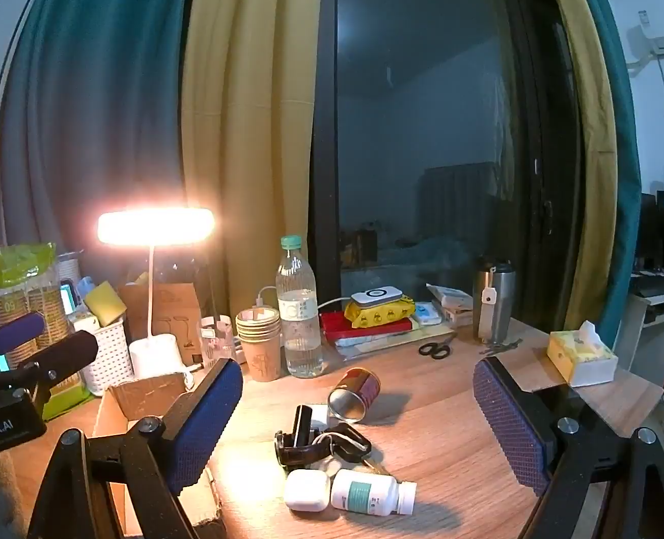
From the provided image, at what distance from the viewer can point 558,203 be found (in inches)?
36.54

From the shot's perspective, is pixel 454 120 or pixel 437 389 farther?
pixel 454 120

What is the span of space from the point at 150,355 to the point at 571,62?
162.7 cm

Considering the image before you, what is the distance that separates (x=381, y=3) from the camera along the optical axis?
0.686 metres

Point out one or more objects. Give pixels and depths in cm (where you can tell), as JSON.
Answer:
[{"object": "white pill bottle", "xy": [372, 492], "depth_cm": 22.7}, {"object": "white earbud case", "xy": [307, 489], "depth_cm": 25.1}, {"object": "wooden bench", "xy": [464, 448], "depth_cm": 30.8}, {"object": "water bottle", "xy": [300, 315]}, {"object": "tipped tin can", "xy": [355, 393], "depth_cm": 37.5}]

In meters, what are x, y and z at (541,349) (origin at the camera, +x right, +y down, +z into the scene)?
(0.403, 0.157, 0.496)

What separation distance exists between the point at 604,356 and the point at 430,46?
38.55 inches

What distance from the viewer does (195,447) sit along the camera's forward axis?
0.072 metres

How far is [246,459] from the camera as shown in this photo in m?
0.319

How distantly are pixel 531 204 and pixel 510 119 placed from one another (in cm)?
35.6

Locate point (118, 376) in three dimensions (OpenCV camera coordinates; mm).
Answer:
(-380, 185, 436)

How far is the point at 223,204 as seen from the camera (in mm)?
607

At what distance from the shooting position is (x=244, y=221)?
61.2cm

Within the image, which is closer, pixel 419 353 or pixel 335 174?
pixel 419 353

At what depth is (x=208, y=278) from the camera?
2.017 feet

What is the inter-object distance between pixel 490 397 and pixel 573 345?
1.506 feet

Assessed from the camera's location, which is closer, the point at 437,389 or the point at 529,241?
the point at 437,389

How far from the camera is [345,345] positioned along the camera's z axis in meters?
0.610
